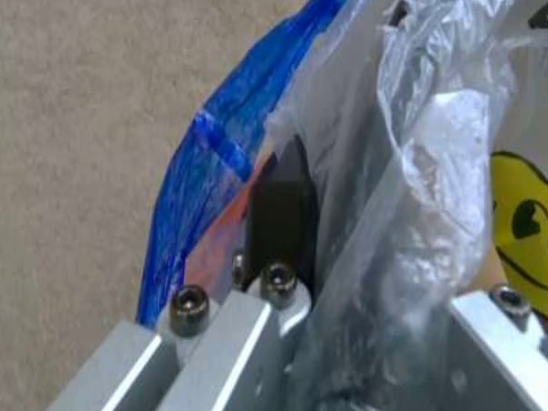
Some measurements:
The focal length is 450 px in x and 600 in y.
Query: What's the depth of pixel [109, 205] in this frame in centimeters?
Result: It's about 41.3 cm away.
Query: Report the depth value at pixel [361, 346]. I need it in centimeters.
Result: Looks like 9.5 cm.
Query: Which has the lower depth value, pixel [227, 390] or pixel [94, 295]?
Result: pixel [227, 390]
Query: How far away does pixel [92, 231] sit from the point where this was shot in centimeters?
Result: 40.3 cm from the camera.
